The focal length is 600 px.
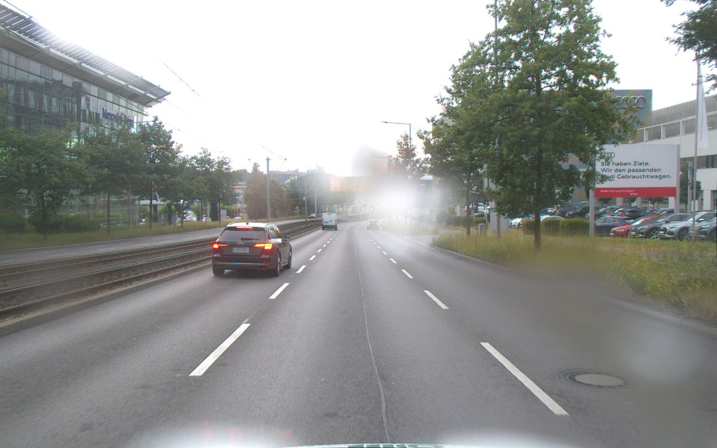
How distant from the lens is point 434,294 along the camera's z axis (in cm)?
1298

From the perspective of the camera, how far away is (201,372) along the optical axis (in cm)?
607

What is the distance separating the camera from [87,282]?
52.0 ft

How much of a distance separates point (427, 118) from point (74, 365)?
2934cm

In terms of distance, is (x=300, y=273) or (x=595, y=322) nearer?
(x=595, y=322)

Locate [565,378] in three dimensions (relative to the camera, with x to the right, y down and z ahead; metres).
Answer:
(2.03, 1.51, 6.07)

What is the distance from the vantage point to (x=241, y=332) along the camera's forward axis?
8.34m

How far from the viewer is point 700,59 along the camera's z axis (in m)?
9.15

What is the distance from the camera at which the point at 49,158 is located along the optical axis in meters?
42.2

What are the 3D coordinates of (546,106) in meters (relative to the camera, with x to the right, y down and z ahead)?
(5.94, -3.52, 19.66)

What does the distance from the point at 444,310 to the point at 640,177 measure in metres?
36.2

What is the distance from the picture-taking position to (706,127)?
24.7 metres

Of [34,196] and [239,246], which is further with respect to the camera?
[34,196]

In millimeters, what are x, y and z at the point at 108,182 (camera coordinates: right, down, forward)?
(-22983, -3255, 54155)

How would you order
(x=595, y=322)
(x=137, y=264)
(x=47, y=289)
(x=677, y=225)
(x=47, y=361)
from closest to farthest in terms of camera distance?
(x=47, y=361)
(x=595, y=322)
(x=47, y=289)
(x=137, y=264)
(x=677, y=225)

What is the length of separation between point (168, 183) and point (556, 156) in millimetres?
53935

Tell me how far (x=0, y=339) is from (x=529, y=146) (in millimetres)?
16477

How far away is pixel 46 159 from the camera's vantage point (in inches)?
1817

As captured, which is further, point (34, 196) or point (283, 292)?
point (34, 196)

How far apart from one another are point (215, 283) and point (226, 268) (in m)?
0.55

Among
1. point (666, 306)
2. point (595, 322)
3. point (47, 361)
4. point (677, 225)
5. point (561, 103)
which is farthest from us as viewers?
point (677, 225)

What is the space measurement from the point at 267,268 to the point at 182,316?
544 cm

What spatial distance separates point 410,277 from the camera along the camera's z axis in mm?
16795
